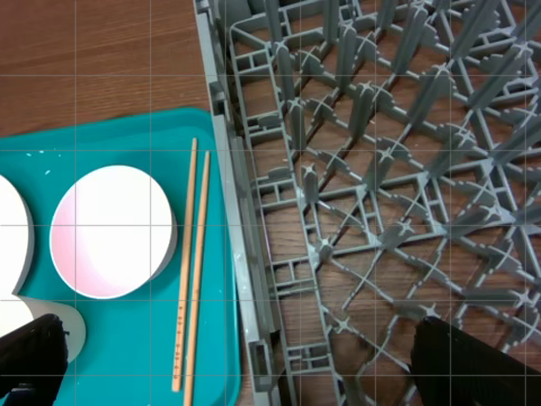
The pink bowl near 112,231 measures 11.8 centimetres across.
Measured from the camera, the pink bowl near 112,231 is 36.6 centimetres away.
